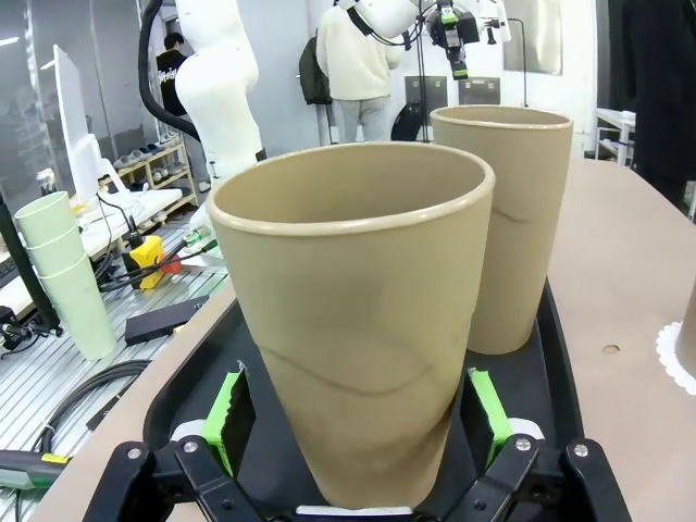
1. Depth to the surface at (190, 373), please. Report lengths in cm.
26.1 cm
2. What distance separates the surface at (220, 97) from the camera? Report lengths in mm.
574 mm
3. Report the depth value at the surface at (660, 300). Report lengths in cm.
28.6 cm
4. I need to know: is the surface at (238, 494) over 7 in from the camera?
no
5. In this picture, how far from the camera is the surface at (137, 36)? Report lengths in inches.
106.8 in
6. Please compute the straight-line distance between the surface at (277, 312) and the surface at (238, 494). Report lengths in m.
0.046 m
